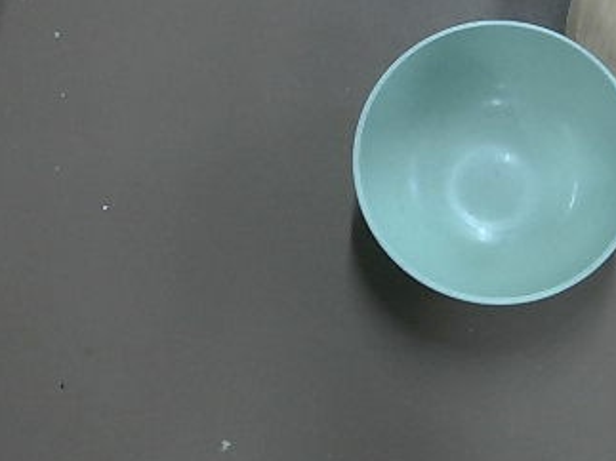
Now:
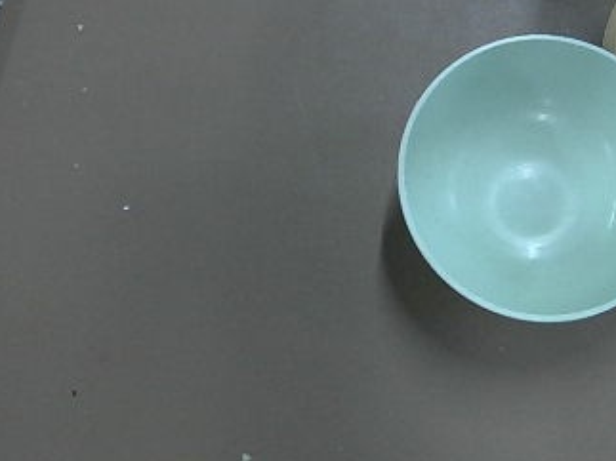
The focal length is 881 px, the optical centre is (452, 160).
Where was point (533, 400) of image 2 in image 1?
[503, 381]
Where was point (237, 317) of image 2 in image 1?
[213, 308]
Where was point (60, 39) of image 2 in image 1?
[38, 46]
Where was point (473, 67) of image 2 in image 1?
[427, 56]
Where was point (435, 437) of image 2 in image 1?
[408, 419]
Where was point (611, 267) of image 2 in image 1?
[571, 248]
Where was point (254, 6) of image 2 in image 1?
[222, 5]
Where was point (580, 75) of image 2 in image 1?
[535, 58]
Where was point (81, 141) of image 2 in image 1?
[61, 145]
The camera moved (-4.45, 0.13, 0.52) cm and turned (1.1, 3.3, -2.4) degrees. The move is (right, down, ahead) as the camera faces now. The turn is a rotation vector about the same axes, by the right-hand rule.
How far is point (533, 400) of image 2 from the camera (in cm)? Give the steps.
Match in image 1: (503, 381)
Lens distortion: small
Without the rotation = (503, 381) rotated by (-1.1, -3.3, 2.4) degrees = (443, 400)
Disparity in x = 443 − 533 = -90 px
Pixels from centre = 443 − 452 = -9 px
Depth = (focal length × move right − pixels from centre × move ahead) / disparity = (881 × (-4.45) − (-9) × 0.52) / (-90) = (-3920.45 − (-4.68)) / (-90) = -3915.77 / (-90) = 43.5 cm
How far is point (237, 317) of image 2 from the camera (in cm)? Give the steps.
Match in image 1: (213, 308)
Lens distortion: small
Without the rotation = (213, 308) rotated by (-1.1, -3.3, 2.4) degrees = (150, 317)
Disparity in x = 150 − 237 = -87 px
Pixels from centre = 150 − 452 = -302 px
Depth = (focal length × move right − pixels from centre × move ahead) / disparity = (881 × (-4.45) − (-302) × 0.52) / (-87) = (-3920.45 − (-157.04)) / (-87) = -3763.41 / (-87) = 43.3 cm
